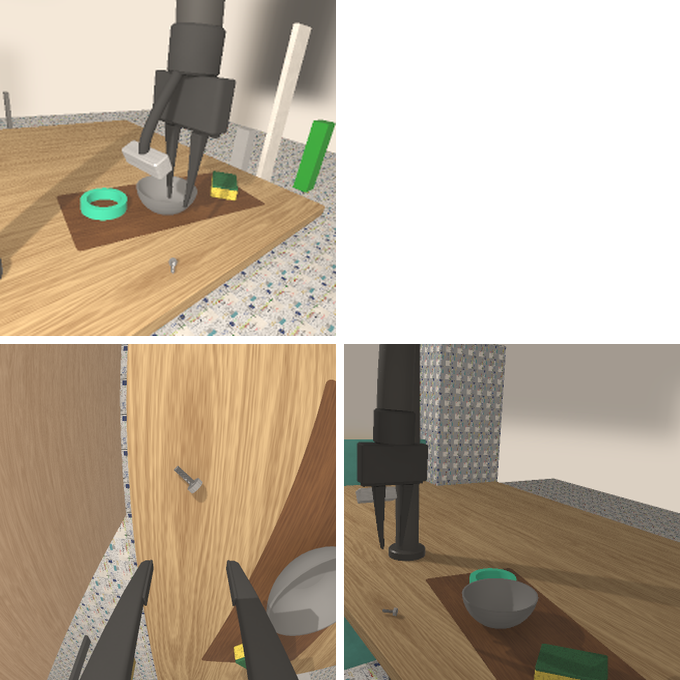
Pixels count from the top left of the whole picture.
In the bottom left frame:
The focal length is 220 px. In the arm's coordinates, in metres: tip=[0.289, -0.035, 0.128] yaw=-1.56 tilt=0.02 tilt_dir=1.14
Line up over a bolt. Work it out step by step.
Bolt: at (192, 482)
Where the gripper would land: (193, 470)
Gap right in the image ≈ 0.000 m
Gap up in the image ≈ -0.008 m
Image right, in the arm's axes = (cos(yaw), sin(yaw)) = (cos(-1.56), sin(-1.56)) = (0.011, -1.000)
Image up, in the arm's axes = (-sin(yaw), cos(yaw)) = (1.000, 0.011)
Move = gap right × image right + gap up × image up = 0.000 × (0.011, -1.000) + (-0.008) × (1.000, 0.011) = (-0.008, 0.000) m
New position = tip + move = (0.289, -0.035) + (-0.008, 0.000) = (0.281, -0.035) m
Length of the move = √((-0.008)² + 0.000²) = 0.008 m
Lined up before the move (within 0.02 m)? 0.008 < 0.02, so yes
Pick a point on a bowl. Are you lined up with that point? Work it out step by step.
Bowl: at (318, 590)
Where the gripper would land: (193, 470)
Gap right in the image ≈ 0.177 m
Gap up in the image ≈ -0.158 m
Image right, in the arm's axes = (cos(yaw), sin(yaw)) = (cos(-1.56), sin(-1.56)) = (0.011, -1.000)
Image up, in the arm's axes = (-sin(yaw), cos(yaw)) = (1.000, 0.011)
Move = gap right × image right + gap up × image up = 0.177 × (0.011, -1.000) + (-0.158) × (1.000, 0.011) = (-0.156, -0.179) m
New position = tip + move = (0.289, -0.035) + (-0.156, -0.179) = (0.133, -0.214) m
Length of the move = √((-0.156)² + (-0.179)²) = 0.237 m
Lined up (within 0.02 m)? 0.237 ≥ 0.02, so no
